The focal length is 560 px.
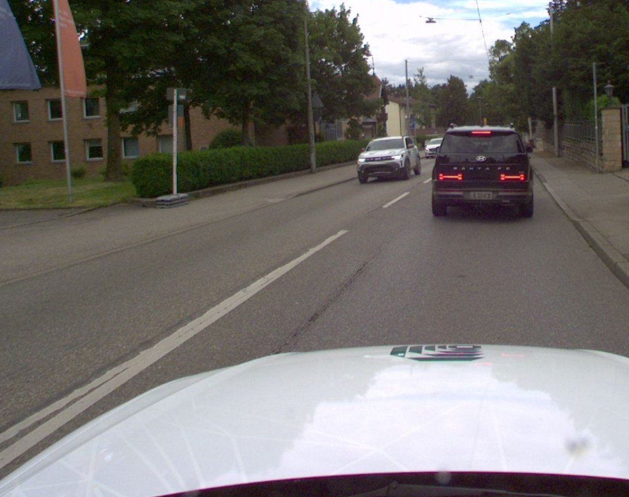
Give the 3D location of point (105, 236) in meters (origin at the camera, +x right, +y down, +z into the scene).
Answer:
(-3.77, -0.34, 11.62)

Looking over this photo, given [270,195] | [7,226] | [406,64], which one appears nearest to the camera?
[7,226]

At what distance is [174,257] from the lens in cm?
852

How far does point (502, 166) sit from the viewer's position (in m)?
9.01

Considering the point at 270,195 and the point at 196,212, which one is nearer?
the point at 196,212

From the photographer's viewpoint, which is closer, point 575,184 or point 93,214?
point 575,184

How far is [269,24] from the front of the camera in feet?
73.4

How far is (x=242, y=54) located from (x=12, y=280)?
15507mm

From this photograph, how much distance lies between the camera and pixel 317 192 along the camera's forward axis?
58.5 feet

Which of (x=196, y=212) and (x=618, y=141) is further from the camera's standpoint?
(x=618, y=141)

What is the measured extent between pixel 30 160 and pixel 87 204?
107ft

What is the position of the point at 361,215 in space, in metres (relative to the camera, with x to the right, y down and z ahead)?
(0.94, -0.65, 11.04)

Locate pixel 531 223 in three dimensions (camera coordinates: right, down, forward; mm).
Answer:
(3756, -382, 9245)

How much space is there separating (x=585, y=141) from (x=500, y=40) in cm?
5906

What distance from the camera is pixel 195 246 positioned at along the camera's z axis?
941 cm

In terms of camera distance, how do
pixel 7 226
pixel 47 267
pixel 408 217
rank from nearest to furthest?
pixel 47 267, pixel 408 217, pixel 7 226

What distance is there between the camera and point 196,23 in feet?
70.3

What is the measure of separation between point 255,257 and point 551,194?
27.9ft

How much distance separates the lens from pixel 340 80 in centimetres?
3459

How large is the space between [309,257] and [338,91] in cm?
3140

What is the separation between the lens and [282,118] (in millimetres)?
37203

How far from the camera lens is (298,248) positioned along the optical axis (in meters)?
8.07

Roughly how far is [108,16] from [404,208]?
13150 mm
